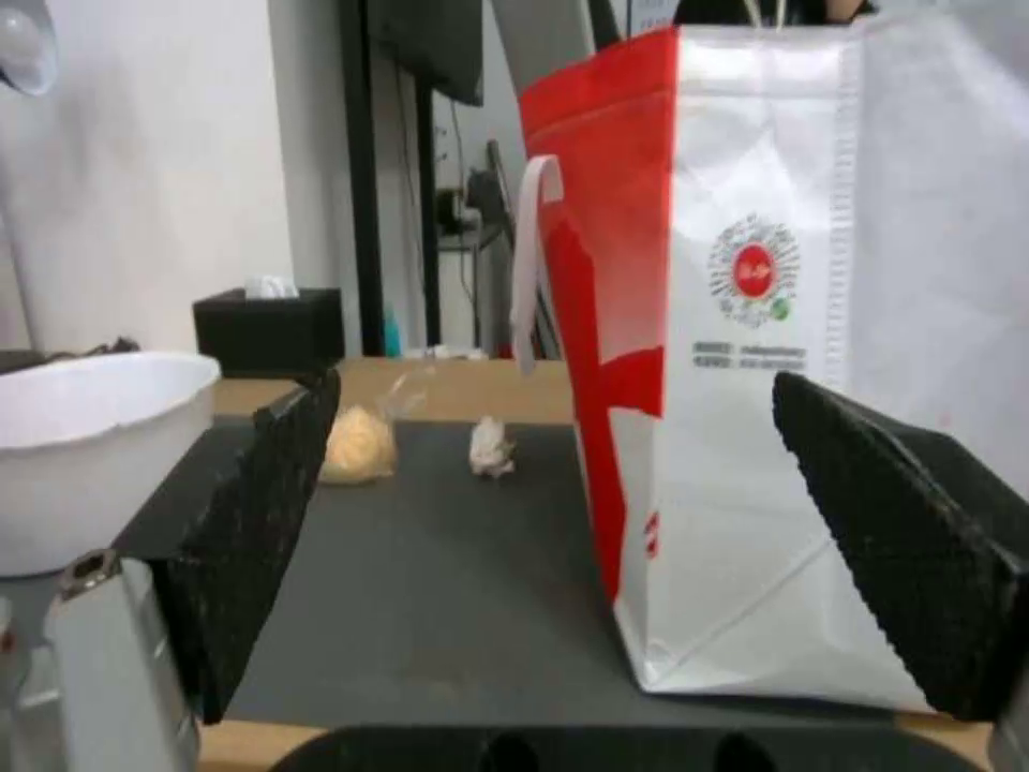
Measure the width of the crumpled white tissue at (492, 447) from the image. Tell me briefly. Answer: Around 45 mm across.
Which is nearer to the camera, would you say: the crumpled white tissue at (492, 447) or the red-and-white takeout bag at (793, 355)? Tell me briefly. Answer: The red-and-white takeout bag, it seems.
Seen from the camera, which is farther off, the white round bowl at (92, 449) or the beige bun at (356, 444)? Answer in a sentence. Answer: The beige bun is more distant.
